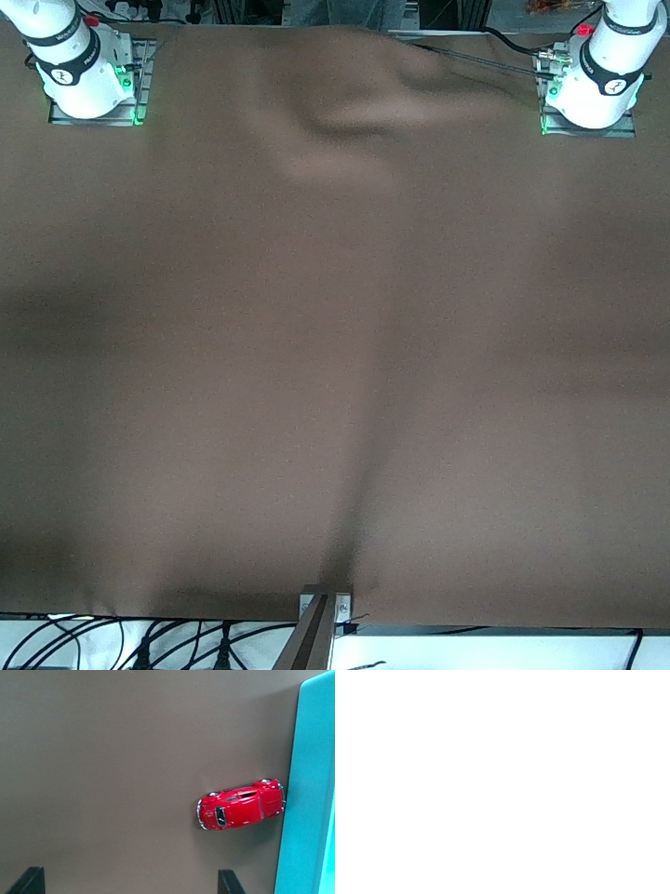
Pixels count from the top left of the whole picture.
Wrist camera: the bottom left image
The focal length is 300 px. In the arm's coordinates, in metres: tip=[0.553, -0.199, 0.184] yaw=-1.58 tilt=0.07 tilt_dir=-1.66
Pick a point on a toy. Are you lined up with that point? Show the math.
Toy: pixel (241, 805)
Spot straight below the gripper: (131, 800)
Offset right in the image ≈ 0.113 m
Offset up in the image ≈ 0.003 m
Image right, in the arm's axes = (cos(yaw), sin(yaw)) = (cos(-1.58), sin(-1.58)) = (-0.009, -1.000)
Image up, in the arm's axes = (-sin(yaw), cos(yaw)) = (1.000, -0.009)
Move = offset right · image right + offset up · image up = 0.113 · (-0.009, -1.000) + 0.003 · (1.000, -0.009) = (0.002, -0.113) m
New position = tip + move = (0.553, -0.199) + (0.002, -0.113) = (0.555, -0.312) m
Distance to move = √(0.002² + (-0.113)²) = 0.113 m
Lined up (within 0.02 m)? 0.113 ≥ 0.02, so no
